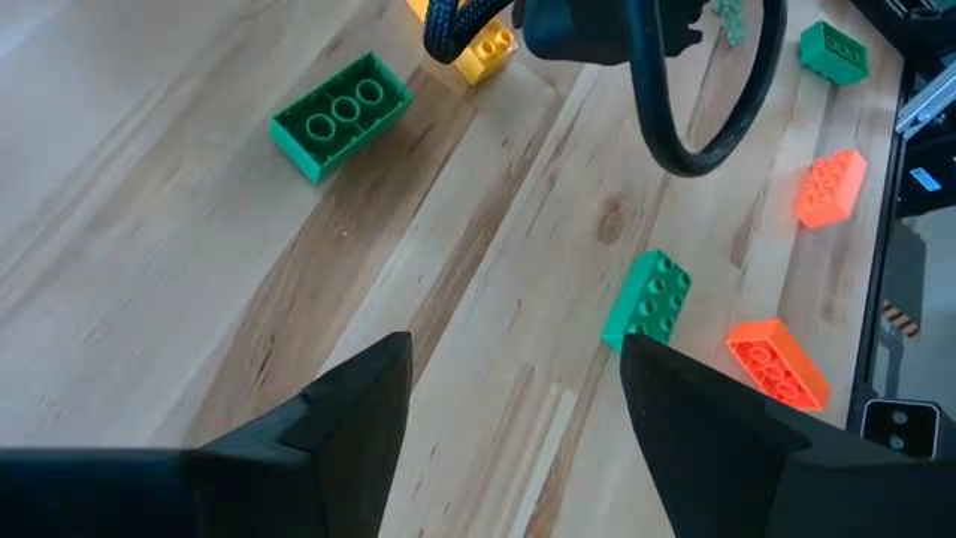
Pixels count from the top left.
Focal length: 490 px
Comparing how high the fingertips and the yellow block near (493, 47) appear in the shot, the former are lower.
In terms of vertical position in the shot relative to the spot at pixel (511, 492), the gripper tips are further up.
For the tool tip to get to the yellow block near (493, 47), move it 0.4cm to the left, 8.3cm up and 20.6cm forward.
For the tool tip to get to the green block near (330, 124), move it 8.2cm to the left, 4.4cm up and 14.1cm forward.
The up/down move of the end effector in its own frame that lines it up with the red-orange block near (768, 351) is 9.9cm down.
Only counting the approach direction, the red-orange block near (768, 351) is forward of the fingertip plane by 18.1cm.
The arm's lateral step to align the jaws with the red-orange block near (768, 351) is 17.6cm to the right.
